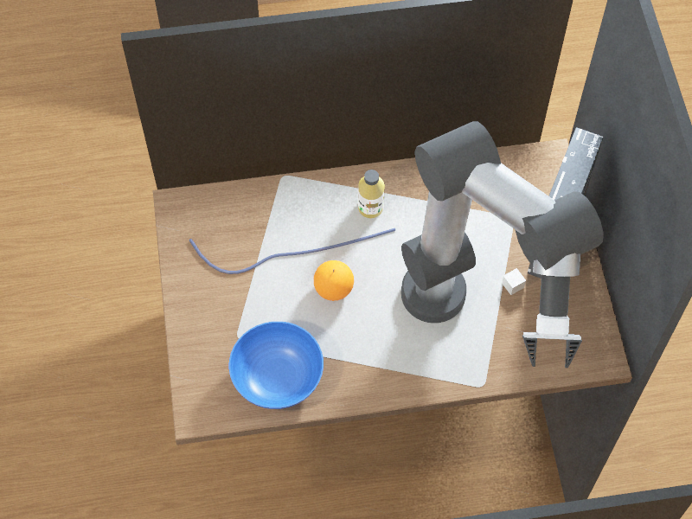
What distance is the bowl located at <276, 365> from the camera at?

Close to 2.61 metres.

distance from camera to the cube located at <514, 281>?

Around 2.67 metres.

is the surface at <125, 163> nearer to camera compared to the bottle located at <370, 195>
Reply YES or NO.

NO

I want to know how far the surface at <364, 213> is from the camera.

Roughly 2.76 metres.

